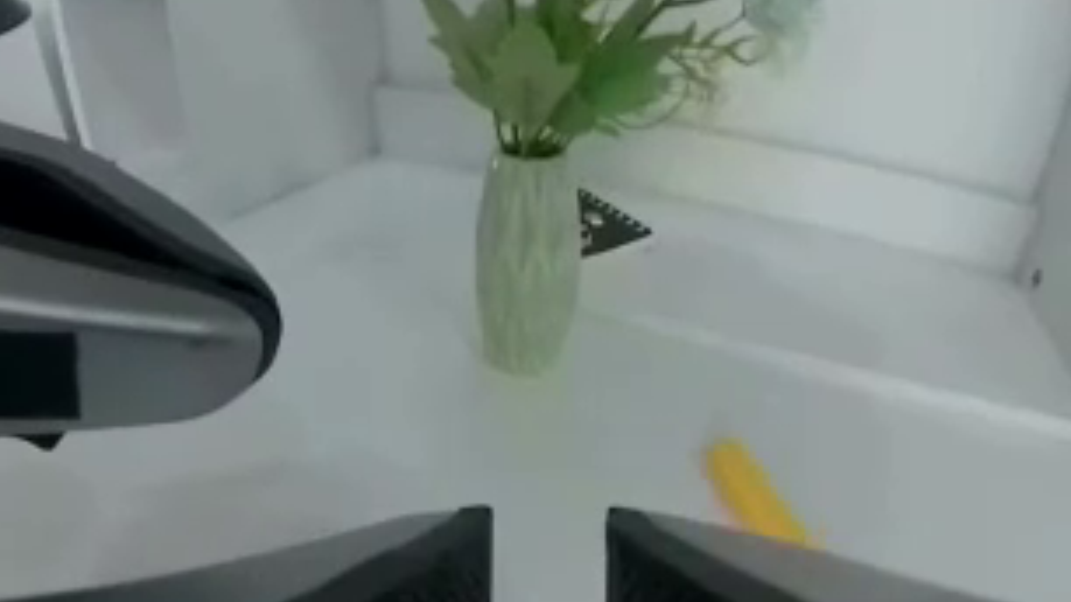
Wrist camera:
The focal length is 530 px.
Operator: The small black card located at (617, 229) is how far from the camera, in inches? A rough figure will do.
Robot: 16 in
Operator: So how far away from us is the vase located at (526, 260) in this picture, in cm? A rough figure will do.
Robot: 25 cm
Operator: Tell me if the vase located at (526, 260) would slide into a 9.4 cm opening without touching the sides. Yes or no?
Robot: yes
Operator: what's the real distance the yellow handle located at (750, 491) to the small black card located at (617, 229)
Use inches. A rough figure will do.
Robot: 9 in
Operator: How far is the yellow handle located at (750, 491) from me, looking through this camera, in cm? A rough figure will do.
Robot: 22 cm
